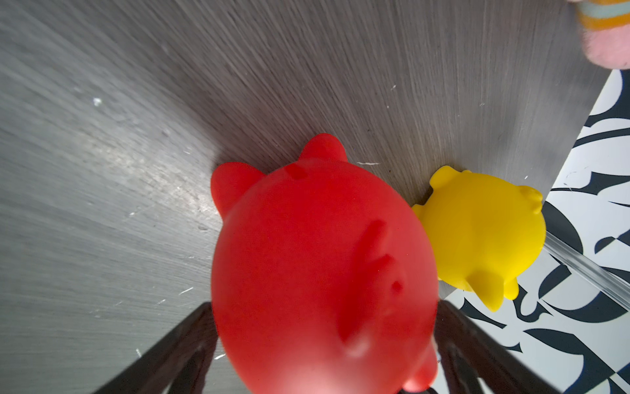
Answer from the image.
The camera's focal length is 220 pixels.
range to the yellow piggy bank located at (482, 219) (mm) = 189
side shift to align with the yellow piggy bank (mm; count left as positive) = -138
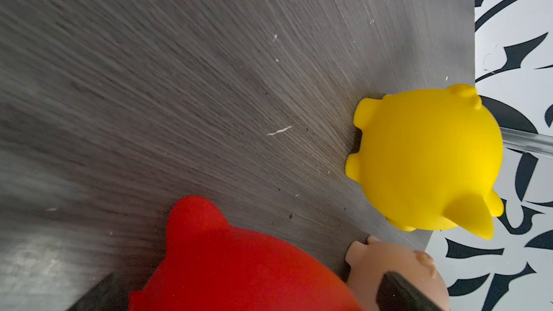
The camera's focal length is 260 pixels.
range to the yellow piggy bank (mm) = 192
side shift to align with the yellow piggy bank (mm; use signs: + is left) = -129
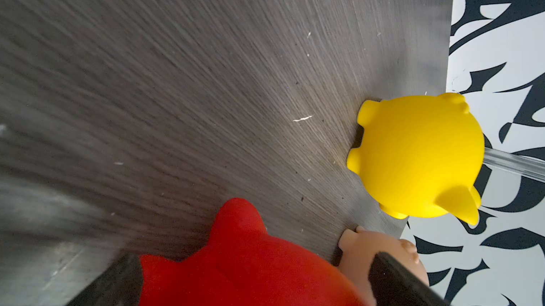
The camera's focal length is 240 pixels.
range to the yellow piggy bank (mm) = 206
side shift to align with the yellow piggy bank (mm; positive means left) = -140
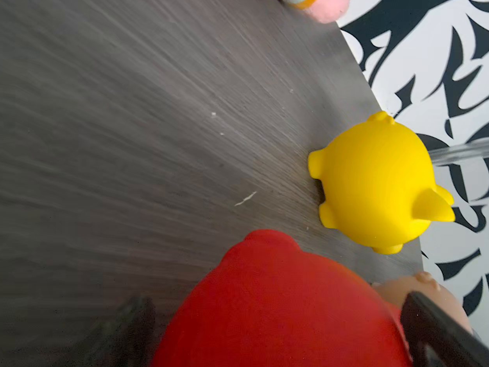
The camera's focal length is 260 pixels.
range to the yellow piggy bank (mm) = 214
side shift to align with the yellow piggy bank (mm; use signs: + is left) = -93
